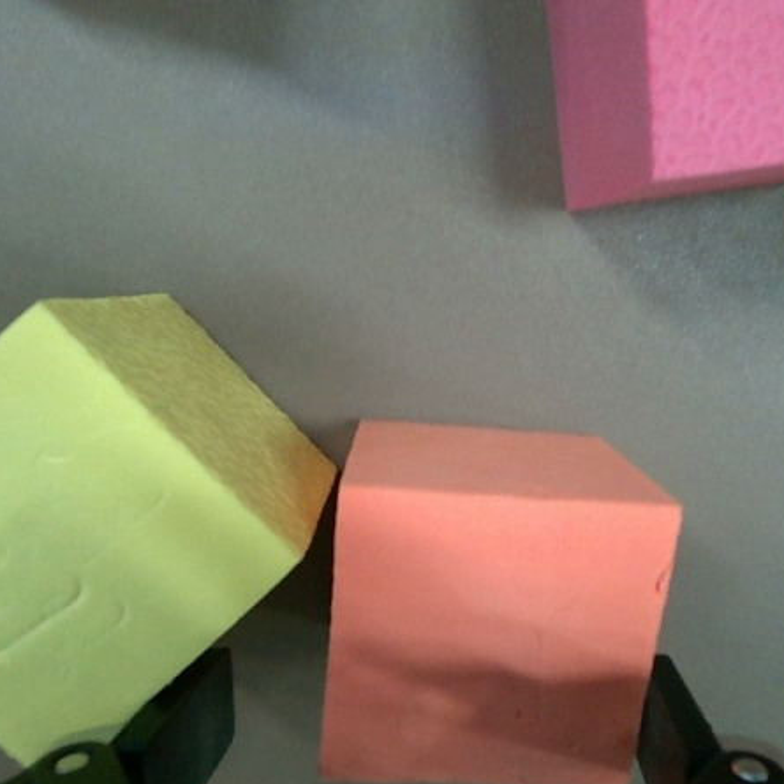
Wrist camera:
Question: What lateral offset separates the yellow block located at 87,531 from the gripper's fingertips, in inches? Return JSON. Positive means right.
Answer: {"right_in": -2}

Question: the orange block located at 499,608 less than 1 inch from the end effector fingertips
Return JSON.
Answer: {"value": false}

